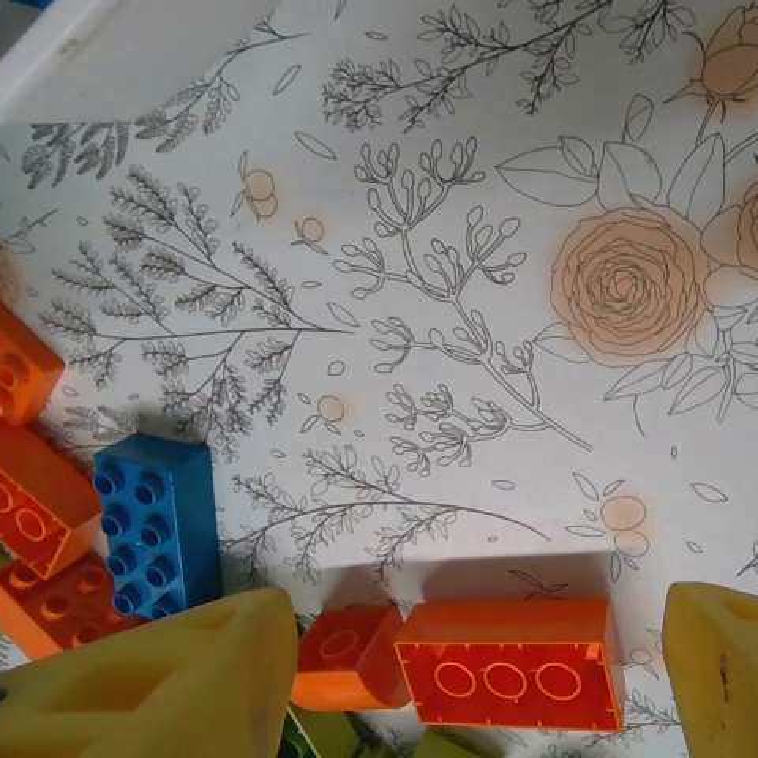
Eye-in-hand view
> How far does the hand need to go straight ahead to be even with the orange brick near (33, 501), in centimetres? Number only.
11
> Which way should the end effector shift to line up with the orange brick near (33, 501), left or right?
left
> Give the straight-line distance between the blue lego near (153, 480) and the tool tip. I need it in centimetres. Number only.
15
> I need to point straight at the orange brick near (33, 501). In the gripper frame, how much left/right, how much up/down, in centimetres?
15 left and 6 down
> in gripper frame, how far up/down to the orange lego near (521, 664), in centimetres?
8 down
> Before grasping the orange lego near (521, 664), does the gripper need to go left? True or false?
false
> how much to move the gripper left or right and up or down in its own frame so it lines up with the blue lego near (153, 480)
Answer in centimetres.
10 left and 4 down
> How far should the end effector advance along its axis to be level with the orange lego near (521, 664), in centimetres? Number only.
6
